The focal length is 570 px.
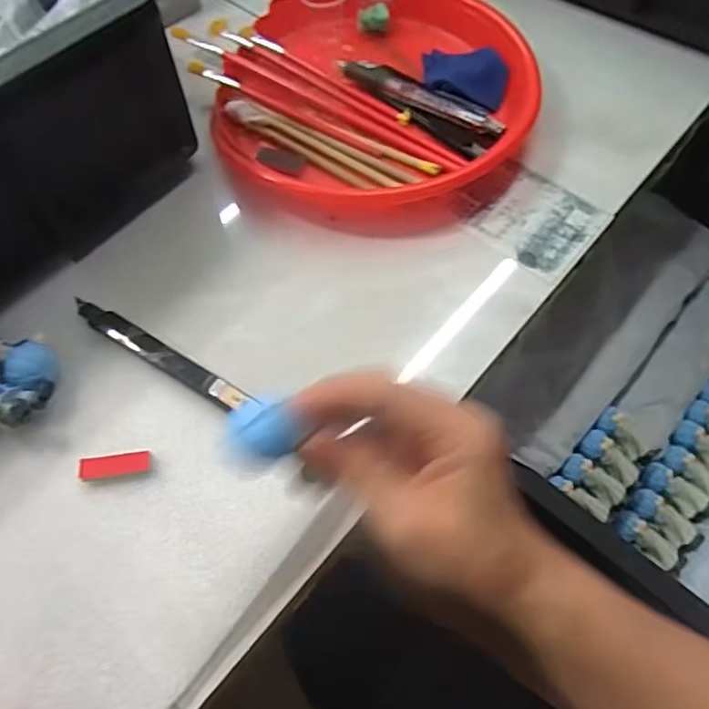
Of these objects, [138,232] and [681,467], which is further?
[681,467]

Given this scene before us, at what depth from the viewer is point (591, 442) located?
1.704 feet

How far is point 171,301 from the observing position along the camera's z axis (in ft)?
1.21

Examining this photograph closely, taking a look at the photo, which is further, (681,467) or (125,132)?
(681,467)

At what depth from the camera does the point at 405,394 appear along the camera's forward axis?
233 mm

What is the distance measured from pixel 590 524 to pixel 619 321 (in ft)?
0.69

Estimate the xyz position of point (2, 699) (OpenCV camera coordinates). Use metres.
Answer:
(-0.160, 0.157, 0.261)

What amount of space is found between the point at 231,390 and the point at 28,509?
0.399ft

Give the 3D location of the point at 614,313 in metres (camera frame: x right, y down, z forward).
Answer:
(0.259, -0.040, 0.571)

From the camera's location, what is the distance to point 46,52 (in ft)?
1.00

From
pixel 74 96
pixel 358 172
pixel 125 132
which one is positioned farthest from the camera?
pixel 358 172

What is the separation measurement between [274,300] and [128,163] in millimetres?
133

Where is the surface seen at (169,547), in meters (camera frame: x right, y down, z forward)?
(-0.095, 0.099, 0.295)

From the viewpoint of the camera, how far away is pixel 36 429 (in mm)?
326

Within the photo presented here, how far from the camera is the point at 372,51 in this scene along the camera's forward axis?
48.8 centimetres

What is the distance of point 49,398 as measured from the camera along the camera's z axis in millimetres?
332

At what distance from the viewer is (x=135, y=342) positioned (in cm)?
34.8

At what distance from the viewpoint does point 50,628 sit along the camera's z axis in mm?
277

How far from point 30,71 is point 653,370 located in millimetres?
567

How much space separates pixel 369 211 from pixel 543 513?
11.03 inches

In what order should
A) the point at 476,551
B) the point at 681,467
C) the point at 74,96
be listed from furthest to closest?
1. the point at 681,467
2. the point at 74,96
3. the point at 476,551

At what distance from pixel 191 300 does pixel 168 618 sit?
18.9 cm

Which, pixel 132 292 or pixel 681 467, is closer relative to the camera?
pixel 132 292
